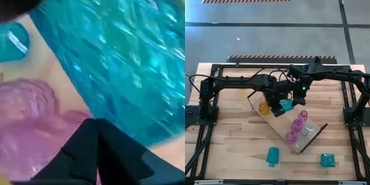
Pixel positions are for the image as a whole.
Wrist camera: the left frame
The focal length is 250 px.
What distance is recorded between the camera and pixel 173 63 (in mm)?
110

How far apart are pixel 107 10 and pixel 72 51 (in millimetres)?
24

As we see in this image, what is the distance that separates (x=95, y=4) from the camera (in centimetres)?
11.1

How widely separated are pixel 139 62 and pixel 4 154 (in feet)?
0.377

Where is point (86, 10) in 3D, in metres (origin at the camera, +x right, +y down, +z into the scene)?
(-0.003, -0.037, 0.112)

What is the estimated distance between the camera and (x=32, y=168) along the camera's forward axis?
0.553 feet

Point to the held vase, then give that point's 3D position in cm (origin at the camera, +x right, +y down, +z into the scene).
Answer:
(133, 47), at (1.8, -2.0, 10.9)

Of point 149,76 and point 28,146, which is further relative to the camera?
point 28,146

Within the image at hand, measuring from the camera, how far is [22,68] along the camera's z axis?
37.4 cm

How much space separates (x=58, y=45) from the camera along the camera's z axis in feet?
0.391

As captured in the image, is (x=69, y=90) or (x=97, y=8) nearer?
(x=97, y=8)

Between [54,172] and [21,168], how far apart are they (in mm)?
118

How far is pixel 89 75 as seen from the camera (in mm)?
116

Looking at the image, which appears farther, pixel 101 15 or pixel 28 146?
pixel 28 146

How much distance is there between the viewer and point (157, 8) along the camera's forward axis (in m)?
0.109

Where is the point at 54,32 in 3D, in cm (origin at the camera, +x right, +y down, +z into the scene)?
(-1.8, -2.9, 11.9)

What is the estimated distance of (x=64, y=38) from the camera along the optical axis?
11.7 centimetres
